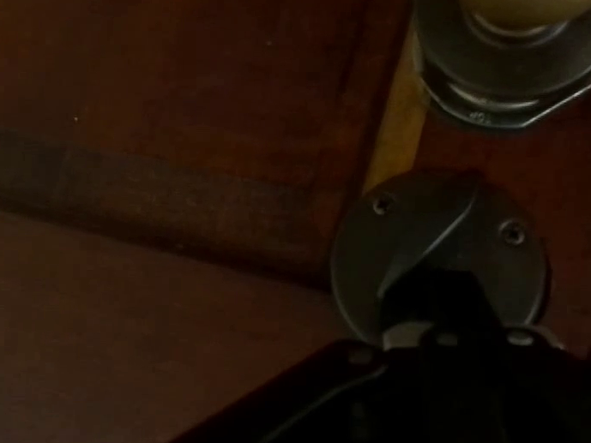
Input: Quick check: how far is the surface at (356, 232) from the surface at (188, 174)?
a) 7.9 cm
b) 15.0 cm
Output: a
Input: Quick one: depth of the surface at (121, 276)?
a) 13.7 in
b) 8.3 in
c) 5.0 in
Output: b
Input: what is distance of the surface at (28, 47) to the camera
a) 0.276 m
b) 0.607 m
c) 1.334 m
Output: a
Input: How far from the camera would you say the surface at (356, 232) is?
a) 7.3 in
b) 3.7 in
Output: a
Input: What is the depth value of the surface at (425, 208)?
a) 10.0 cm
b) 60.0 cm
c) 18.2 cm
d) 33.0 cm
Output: c
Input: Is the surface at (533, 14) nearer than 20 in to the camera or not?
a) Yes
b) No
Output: a
